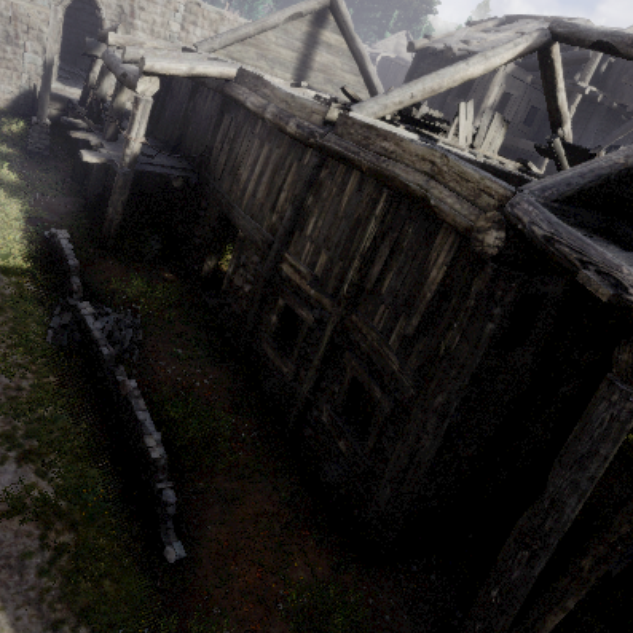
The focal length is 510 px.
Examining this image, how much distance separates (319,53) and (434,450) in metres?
16.3

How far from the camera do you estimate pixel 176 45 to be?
52.1 feet

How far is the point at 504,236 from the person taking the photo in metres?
6.61

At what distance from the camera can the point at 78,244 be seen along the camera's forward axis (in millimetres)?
13307

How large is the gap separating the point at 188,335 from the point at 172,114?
27.9 feet

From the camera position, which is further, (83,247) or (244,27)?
(244,27)

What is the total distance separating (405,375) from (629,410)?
300 centimetres

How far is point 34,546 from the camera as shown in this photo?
20.7ft

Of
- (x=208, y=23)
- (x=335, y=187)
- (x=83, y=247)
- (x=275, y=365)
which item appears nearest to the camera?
(x=335, y=187)

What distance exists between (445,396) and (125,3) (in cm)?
2187

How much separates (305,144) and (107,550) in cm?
804

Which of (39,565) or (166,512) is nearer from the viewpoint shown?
(39,565)

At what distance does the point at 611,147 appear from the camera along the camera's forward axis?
12.3 meters

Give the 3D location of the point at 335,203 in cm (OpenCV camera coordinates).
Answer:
(33, -214, 952)

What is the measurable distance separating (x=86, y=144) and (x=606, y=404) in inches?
647

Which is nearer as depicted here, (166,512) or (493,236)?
(493,236)

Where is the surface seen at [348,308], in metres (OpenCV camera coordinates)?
(0.53, -0.16, 9.01)

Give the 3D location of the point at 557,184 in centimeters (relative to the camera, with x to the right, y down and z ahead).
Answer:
(320, -178, 697)

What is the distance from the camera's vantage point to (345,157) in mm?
9308

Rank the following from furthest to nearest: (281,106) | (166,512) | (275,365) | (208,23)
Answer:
(208,23)
(281,106)
(275,365)
(166,512)

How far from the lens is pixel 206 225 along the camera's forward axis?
44.8 ft

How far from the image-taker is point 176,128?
15929mm

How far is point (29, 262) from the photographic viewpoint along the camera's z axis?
11855 mm
